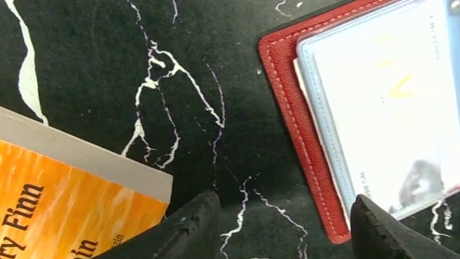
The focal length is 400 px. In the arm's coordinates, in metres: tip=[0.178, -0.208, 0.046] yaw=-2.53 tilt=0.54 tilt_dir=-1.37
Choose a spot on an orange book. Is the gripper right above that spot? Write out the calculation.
Orange book: pixel (25, 199)
Going straight down, the gripper lands at: (268, 167)
Error right in the image ≈ -0.089 m
Error up in the image ≈ 0.006 m (as if seen from straight overhead; perspective puts the point's pixel below the landing spot)
Image right, in the arm's axes = (cos(yaw), sin(yaw)) = (cos(-2.53), sin(-2.53)) = (-0.819, -0.574)
Image up, in the arm's axes = (-sin(yaw), cos(yaw)) = (0.574, -0.819)
Move = error right × image right + error up × image up = -0.089 × (-0.819, -0.574) + 0.006 × (0.574, -0.819) = (0.076, 0.046) m
Goal = tip + move = (0.178, -0.208) + (0.076, 0.046) = (0.254, -0.162) m
Distance to move = √(0.076² + 0.046²) = 0.089 m
Lined up (within 0.02 m)? 0.089 ≥ 0.02, so no
